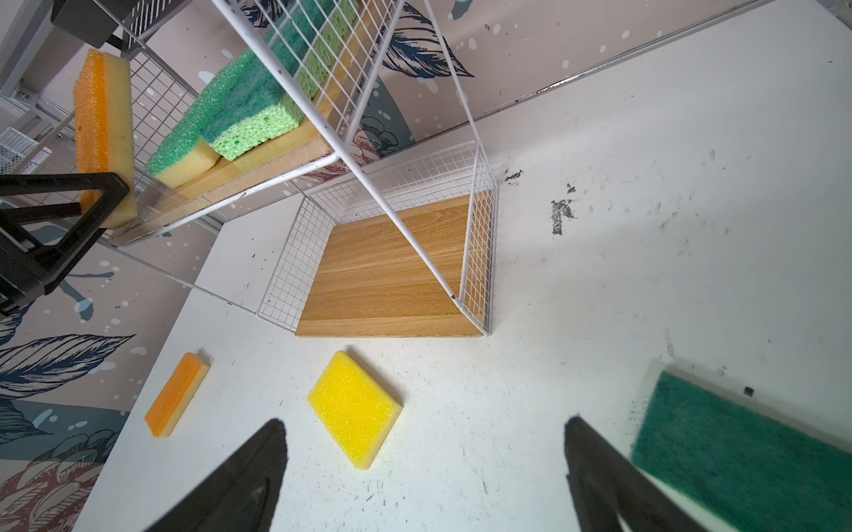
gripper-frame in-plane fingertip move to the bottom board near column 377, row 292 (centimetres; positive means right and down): (-6.1, 13.2)
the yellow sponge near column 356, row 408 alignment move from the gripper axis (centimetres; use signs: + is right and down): (-7.4, 20.1)
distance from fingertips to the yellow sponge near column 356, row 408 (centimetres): 27.2
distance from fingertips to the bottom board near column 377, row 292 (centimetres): 32.0
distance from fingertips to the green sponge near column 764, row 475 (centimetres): 23.5
